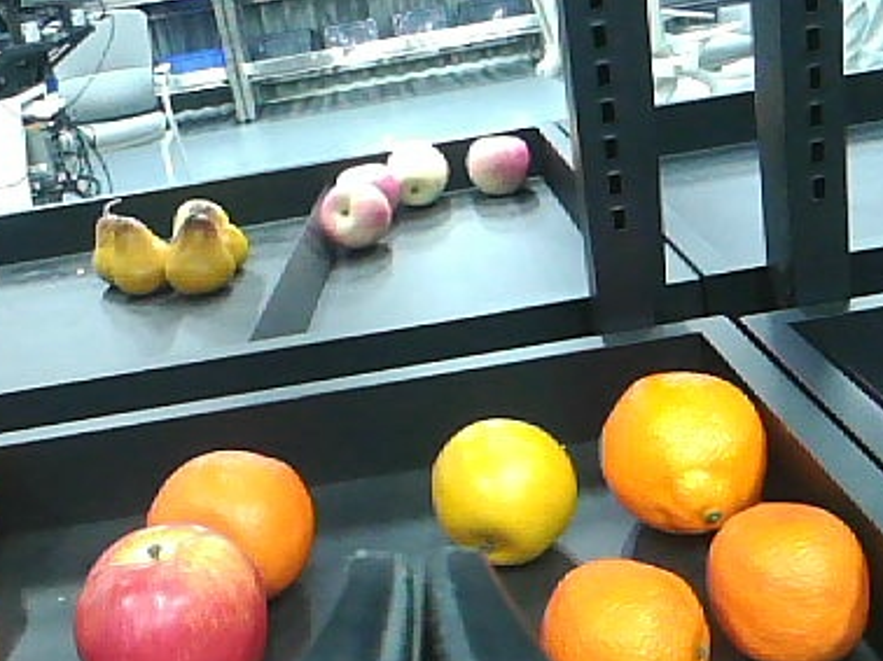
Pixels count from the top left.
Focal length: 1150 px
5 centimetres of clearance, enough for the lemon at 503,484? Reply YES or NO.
NO
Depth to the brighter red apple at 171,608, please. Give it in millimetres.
559 millimetres
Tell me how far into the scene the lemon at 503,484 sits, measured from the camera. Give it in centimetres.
64.4 centimetres
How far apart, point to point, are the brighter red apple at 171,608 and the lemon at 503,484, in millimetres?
194 millimetres
